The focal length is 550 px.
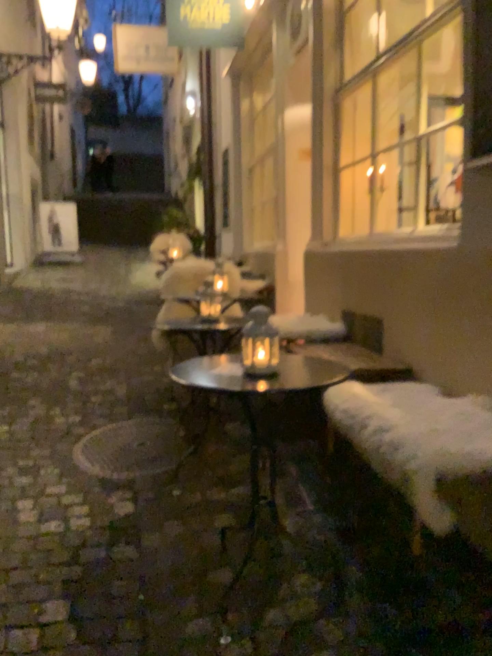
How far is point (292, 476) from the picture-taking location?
2467 millimetres

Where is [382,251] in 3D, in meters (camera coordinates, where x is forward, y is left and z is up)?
(2.66, -0.67, 0.34)

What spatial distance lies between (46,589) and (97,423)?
1376 mm

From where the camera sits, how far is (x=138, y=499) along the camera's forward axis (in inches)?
92.6

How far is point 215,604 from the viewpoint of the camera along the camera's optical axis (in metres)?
1.75

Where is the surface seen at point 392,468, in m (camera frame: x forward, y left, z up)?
(1.77, -0.48, -0.48)

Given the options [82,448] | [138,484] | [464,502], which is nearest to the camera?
[464,502]

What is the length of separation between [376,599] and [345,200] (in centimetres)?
251

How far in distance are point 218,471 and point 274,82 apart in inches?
148

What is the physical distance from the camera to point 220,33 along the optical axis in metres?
3.94

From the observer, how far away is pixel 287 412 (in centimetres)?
313

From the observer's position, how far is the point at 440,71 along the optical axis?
95.7 inches

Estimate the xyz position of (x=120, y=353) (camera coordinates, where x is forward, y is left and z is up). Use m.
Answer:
(4.31, 0.98, -0.26)

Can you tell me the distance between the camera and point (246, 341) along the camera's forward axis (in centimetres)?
164

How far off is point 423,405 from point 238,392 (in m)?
0.68

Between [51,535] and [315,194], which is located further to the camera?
[315,194]

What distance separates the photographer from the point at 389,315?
2.62 m

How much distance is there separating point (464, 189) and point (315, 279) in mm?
1736

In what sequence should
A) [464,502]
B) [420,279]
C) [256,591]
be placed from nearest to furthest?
[256,591] < [464,502] < [420,279]

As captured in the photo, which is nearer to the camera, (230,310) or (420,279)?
(420,279)

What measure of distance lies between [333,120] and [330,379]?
2.53 m

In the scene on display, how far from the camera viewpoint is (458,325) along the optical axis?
2039 millimetres

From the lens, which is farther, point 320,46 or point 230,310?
point 320,46
